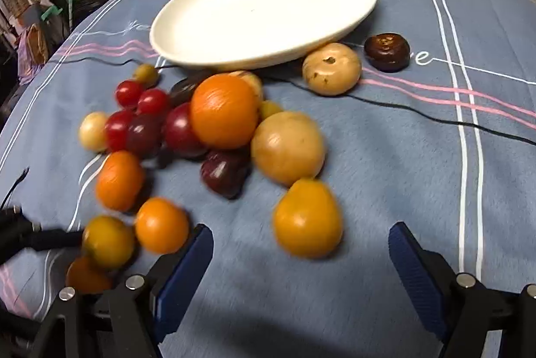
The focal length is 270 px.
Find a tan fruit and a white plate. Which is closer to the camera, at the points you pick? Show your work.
Tan fruit: pixel (289, 149), depth ~ 15.2 cm
White plate: pixel (267, 11), depth ~ 27.5 cm
Compare the depths: 15.2 < 27.5
Closer to the camera: tan fruit
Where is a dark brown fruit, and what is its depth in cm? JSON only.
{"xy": [388, 51], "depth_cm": 20.6}
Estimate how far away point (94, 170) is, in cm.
19.5
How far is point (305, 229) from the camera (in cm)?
12.8
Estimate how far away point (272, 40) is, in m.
0.244
